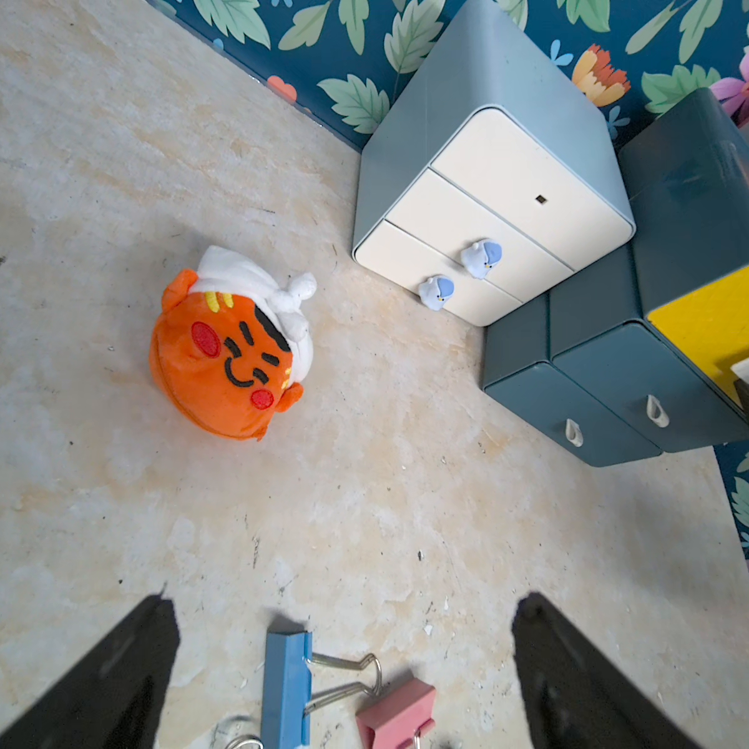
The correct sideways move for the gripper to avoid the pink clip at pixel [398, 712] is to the left.
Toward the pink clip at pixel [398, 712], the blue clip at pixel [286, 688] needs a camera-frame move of 0.06 m to the right, 0.03 m down and 0.03 m forward.
